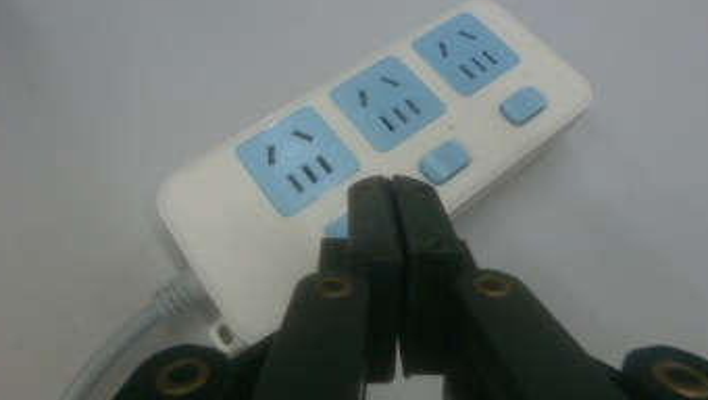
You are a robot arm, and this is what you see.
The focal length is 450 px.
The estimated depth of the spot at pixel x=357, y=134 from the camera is 6.6 in.
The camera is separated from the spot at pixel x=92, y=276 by 6.8 in.
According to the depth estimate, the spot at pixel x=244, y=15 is 8.9 in from the camera.
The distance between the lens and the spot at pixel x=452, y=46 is 7.4 in.
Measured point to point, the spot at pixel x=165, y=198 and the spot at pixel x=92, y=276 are 2.0 in apart.
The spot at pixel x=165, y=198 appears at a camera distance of 6.1 in.
